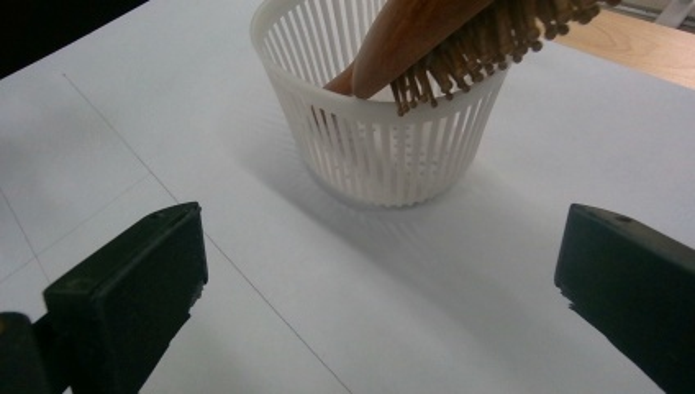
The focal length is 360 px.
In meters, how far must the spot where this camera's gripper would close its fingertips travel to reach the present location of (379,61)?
0.06

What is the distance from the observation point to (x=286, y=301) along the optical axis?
205mm

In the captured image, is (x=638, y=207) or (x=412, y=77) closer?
(x=412, y=77)

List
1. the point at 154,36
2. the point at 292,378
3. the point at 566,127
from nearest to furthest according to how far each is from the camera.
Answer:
1. the point at 292,378
2. the point at 566,127
3. the point at 154,36

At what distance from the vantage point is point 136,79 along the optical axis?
0.34m

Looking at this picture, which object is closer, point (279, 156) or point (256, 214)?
point (256, 214)

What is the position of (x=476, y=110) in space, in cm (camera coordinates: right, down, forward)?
(6.1, -4.0, 16.7)

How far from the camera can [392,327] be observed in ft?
0.62

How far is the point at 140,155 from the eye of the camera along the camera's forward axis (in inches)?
11.20

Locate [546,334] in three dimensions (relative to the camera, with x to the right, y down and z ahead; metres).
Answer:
(0.100, 0.069, 0.178)

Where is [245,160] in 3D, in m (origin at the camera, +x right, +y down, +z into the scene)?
(-0.076, -0.027, 0.268)

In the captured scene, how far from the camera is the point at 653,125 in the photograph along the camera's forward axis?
23.9 cm

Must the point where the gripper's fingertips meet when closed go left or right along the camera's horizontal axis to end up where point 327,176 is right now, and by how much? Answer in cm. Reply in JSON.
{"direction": "left", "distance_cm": 2.1}

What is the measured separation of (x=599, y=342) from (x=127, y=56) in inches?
17.82

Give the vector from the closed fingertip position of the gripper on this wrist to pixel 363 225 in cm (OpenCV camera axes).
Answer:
(0.1, 1.2, 11.2)

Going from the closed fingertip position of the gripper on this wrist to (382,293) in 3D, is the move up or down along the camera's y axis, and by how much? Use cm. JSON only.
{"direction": "down", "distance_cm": 4.7}

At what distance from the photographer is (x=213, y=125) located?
292 mm

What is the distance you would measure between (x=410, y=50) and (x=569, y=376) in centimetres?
16.5

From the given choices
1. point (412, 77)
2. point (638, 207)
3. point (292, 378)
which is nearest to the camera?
point (412, 77)

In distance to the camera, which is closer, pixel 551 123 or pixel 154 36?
pixel 551 123

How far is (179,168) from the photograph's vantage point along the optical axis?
271 mm

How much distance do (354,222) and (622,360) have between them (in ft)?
0.50

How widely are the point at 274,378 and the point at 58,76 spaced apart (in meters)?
0.38

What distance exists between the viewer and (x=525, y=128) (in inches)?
9.86

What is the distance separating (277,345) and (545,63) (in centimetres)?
28.6

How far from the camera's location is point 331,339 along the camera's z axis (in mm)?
190

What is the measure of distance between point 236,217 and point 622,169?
25.0cm
